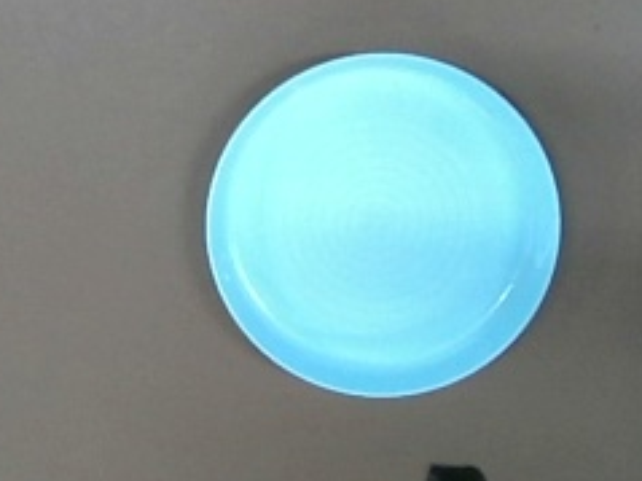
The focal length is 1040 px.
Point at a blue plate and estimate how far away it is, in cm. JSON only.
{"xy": [380, 213], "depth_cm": 56.6}
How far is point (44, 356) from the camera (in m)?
0.598
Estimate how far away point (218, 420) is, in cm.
59.3
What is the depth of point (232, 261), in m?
0.573
